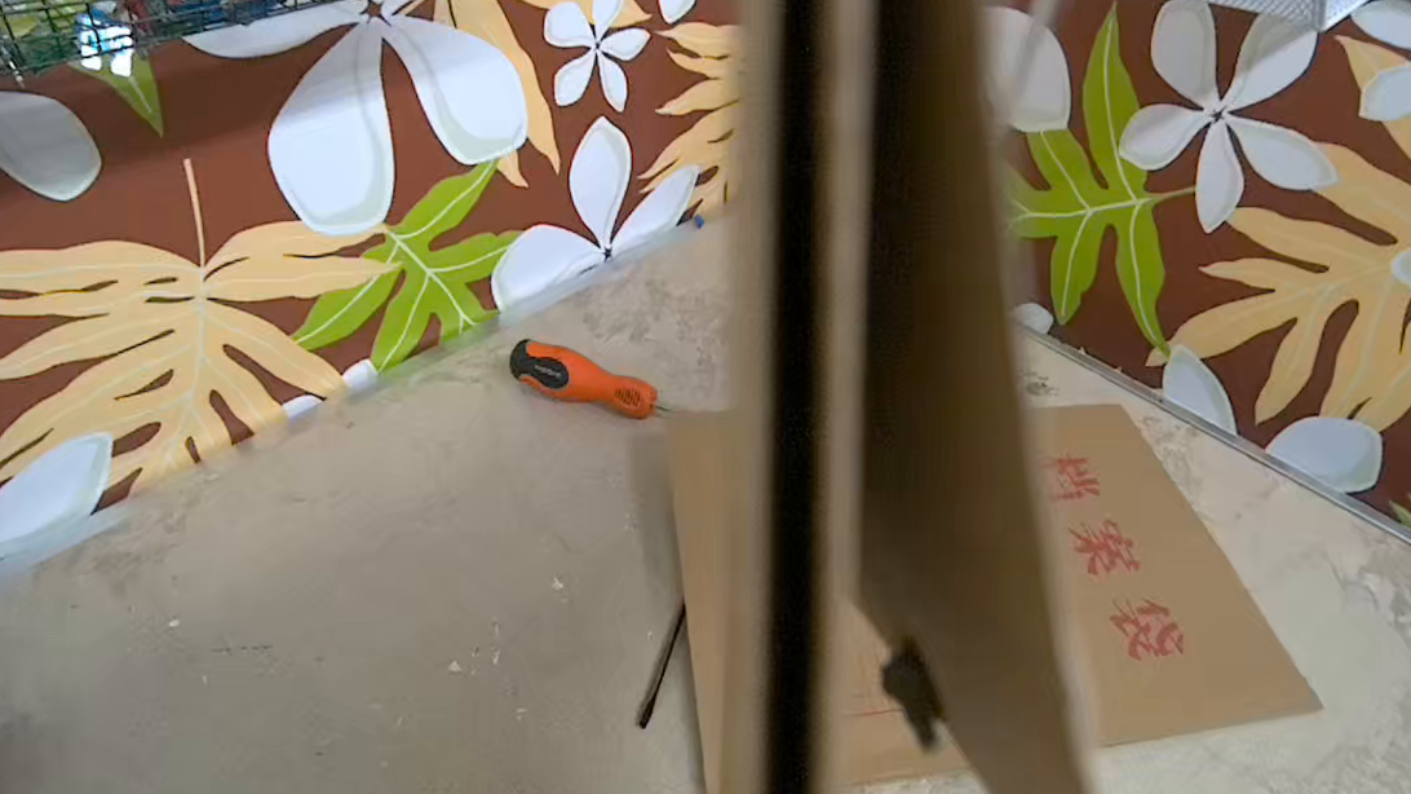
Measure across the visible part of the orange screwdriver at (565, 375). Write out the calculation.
True size ≈ 11.0 cm
Endpoints: (509, 359), (657, 401)
Size in the image = √((657 − 509)² + (401 − 359)²) = 154 px
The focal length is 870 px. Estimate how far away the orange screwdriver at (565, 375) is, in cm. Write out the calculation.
Depth = focal length × true size / size in the image = 870 × 11.0 / 154 = 62.1 cm
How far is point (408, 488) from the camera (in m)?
0.56
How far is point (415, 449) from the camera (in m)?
0.59
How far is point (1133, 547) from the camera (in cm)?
54.8
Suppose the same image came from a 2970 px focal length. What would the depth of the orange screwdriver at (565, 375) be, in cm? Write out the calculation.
Depth = focal length × true size / size in the image = 2970 × 11.0 / 154 = 212.1 cm
